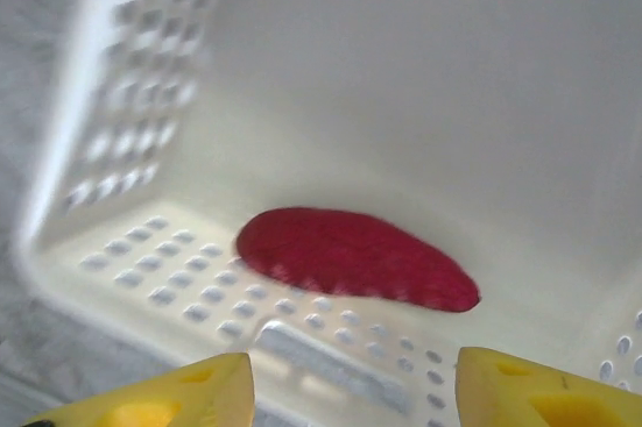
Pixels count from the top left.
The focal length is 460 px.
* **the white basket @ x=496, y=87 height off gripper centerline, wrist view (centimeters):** up 3.0
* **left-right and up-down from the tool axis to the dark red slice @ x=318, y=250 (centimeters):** left 1.4 and down 3.4
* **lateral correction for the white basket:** right
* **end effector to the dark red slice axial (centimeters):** 10.3
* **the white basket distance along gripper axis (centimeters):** 13.9
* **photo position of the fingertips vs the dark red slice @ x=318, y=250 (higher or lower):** lower
